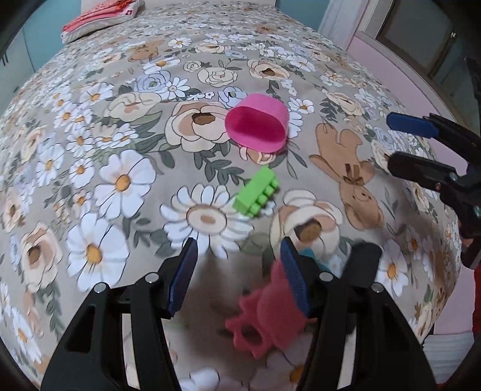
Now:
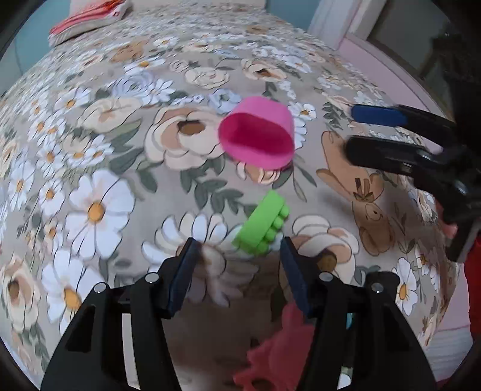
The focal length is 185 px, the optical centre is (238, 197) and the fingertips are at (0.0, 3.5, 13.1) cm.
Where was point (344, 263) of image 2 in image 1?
[328, 232]
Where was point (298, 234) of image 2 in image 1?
[288, 204]
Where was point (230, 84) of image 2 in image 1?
[237, 82]
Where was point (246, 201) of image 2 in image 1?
[246, 176]
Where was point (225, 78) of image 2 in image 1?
[233, 77]
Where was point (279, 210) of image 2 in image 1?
[269, 181]
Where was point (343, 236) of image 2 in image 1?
[328, 209]
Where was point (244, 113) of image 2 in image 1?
[246, 107]
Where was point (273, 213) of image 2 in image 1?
[265, 183]
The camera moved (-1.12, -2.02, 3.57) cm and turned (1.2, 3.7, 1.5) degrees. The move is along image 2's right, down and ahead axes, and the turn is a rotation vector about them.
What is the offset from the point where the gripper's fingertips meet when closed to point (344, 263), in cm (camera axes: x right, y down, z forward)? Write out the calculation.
Match in image 1: (328, 232)
Lens distortion: too large to triangulate
Depth by eye ≈ 13.0 cm
Right of the camera ≈ 8.9 cm
Down from the camera ≈ 5.6 cm
From the fingertips = (right, down, depth) − fingertips = (8.9, 5.6, 13.0) − (0.0, 3.5, 13.1) = (8.9, 2.1, -0.1) cm
Would the fingertips close on that exact spot? no
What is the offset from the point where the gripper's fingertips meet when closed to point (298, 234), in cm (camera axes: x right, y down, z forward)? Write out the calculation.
Match in image 1: (288, 204)
Lens distortion: too large to triangulate
Depth by eye ≈ 14.0 cm
Right of the camera ≈ 4.8 cm
Down from the camera ≈ 3.0 cm
From the fingertips = (right, down, depth) − fingertips = (4.8, 3.0, 14.0) − (0.0, 3.5, 13.1) = (4.8, -0.5, 0.9) cm
Would the fingertips close on that exact spot? maybe
